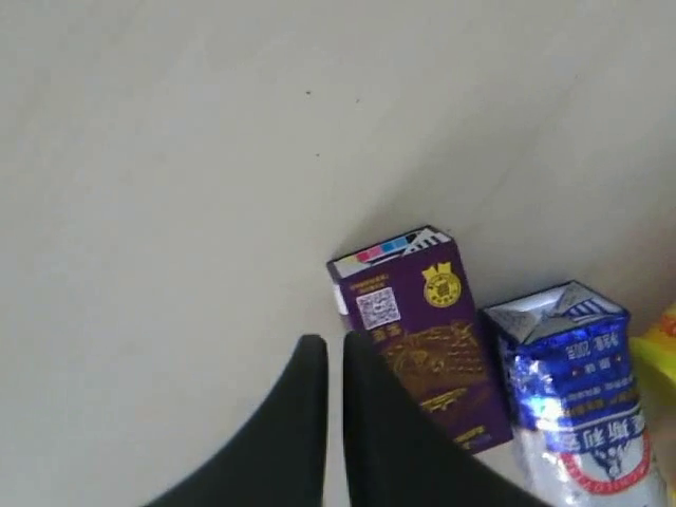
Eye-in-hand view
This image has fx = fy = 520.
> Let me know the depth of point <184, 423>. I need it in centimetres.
22.5
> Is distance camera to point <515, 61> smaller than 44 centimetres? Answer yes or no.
yes
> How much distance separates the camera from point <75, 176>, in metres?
0.206
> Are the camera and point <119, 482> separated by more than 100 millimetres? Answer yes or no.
yes
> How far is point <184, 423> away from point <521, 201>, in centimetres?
17.3
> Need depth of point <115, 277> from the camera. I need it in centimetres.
21.3
